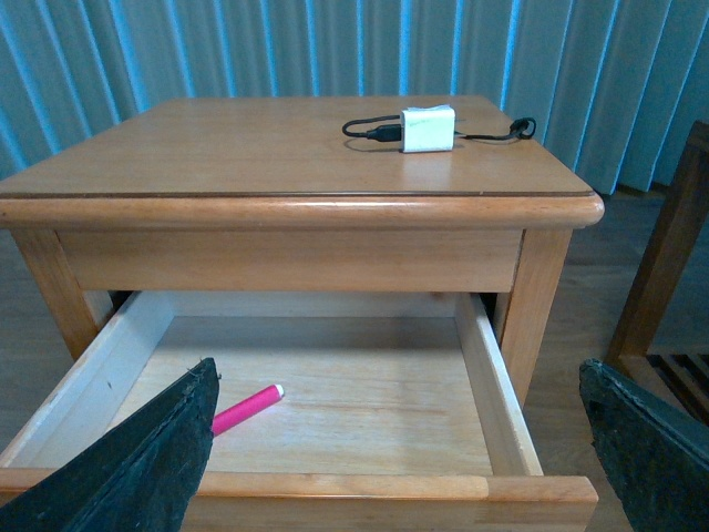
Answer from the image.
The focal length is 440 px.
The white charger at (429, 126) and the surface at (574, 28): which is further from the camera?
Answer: I think the surface at (574, 28).
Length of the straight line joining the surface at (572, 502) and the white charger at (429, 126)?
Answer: Somewhere around 30.5 centimetres.
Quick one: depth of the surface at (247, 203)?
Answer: About 32.5 centimetres from the camera.
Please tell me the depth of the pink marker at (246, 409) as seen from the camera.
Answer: Its depth is about 40.1 centimetres.
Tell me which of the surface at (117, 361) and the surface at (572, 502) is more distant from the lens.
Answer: The surface at (117, 361) is further away.
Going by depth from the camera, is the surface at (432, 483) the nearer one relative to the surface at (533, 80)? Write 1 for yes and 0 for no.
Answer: 1
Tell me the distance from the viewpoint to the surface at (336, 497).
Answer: Looks like 22.7 centimetres.
